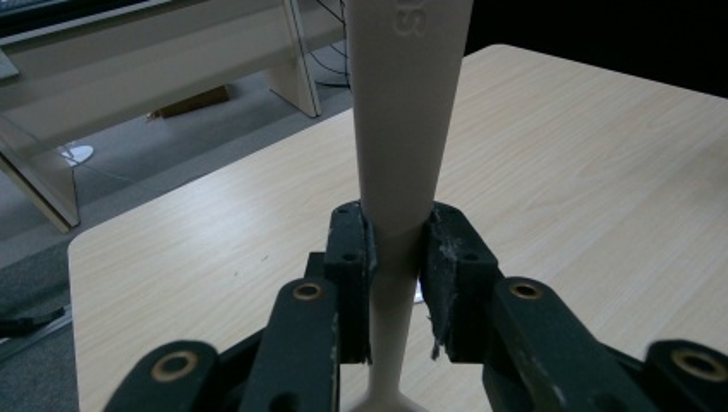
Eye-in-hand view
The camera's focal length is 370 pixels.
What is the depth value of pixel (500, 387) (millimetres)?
~72 millimetres.
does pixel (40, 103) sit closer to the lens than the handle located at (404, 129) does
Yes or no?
No.
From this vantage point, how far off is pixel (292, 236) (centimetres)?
~40.8 centimetres.
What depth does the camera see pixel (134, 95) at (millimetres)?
~1306 millimetres.
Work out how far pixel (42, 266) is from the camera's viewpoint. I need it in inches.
~49.2 inches.
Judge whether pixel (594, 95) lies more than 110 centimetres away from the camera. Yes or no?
No.
